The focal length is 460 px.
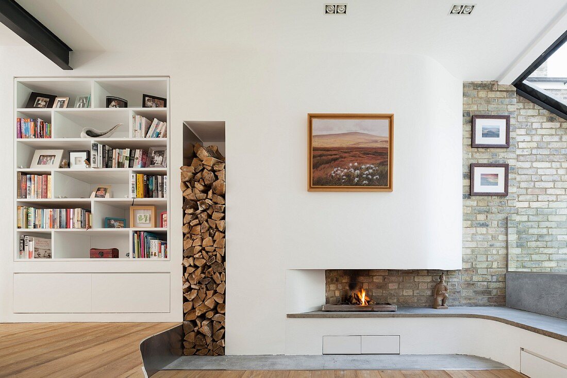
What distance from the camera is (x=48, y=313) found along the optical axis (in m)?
4.37

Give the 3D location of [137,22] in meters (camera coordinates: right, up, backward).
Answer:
(-1.26, 1.44, -3.94)

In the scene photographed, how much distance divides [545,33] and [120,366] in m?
4.32

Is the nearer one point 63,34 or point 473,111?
point 63,34

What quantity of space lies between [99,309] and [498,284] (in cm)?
414

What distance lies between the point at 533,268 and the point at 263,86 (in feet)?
10.6

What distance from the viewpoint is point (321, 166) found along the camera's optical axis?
14.6 ft

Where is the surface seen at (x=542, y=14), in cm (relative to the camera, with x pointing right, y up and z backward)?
(212, 143, -374)

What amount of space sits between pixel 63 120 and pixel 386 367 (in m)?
3.94

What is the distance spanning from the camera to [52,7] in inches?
144

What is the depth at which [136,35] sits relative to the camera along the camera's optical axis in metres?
4.18

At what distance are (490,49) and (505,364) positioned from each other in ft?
9.61

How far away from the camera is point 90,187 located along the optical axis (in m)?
5.00

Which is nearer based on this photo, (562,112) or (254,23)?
(254,23)

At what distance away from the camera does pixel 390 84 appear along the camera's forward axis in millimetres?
4555

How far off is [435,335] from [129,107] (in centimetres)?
397

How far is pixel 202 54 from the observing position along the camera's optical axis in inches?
178

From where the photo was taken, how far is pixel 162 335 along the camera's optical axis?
388 cm

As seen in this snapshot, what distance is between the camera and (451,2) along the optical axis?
360 cm

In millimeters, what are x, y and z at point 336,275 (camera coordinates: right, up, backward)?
(576, -929, -4914)
